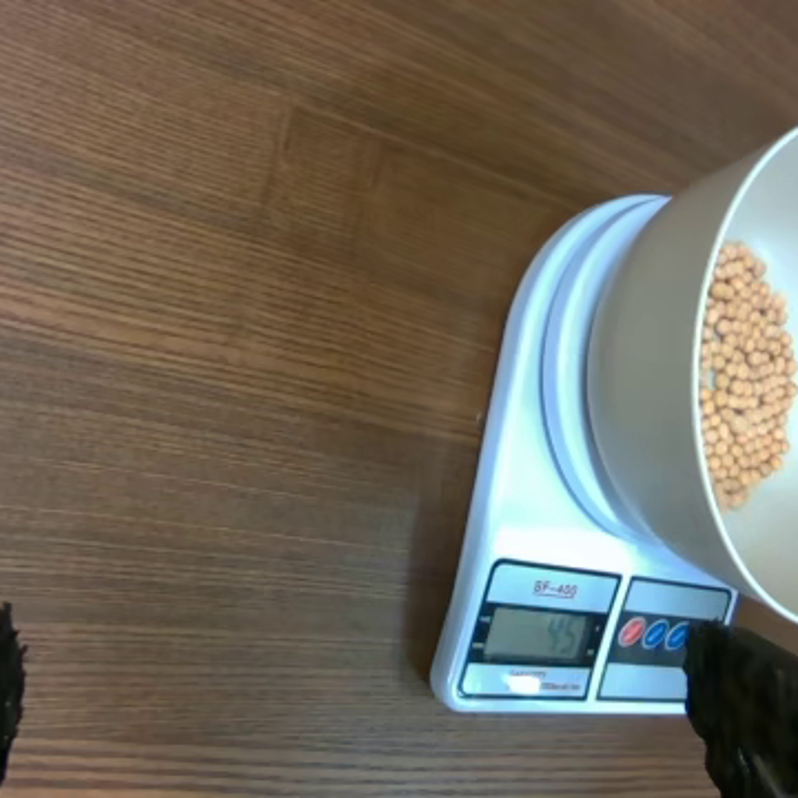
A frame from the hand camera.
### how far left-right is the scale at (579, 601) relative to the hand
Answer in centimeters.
It's 8.3 cm right.

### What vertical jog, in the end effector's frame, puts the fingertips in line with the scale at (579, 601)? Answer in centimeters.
It's 12.4 cm down.

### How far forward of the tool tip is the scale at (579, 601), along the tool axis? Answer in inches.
5.9 in forward.

